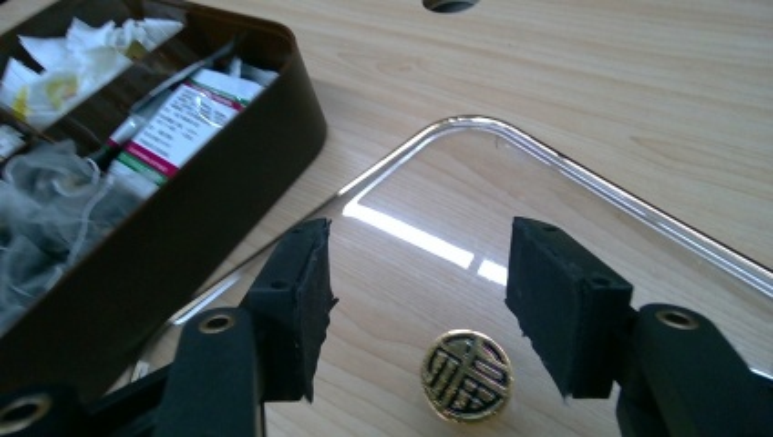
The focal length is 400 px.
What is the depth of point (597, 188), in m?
0.209
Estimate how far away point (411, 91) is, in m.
0.277
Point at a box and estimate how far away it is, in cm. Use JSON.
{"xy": [228, 192], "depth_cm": 20.5}
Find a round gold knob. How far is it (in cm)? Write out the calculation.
Location: (465, 374)
Edge pixels: (422, 376), (511, 376)
Span in the image = 511 − 422 = 89 px
Real span ≈ 3.1 cm
Distance from the camera = focal length × real span ÷ span in the image = 400 × 3.1 ÷ 89 = 13.9 cm
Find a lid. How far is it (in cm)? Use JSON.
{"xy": [547, 210], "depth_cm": 20.7}
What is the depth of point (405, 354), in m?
0.178
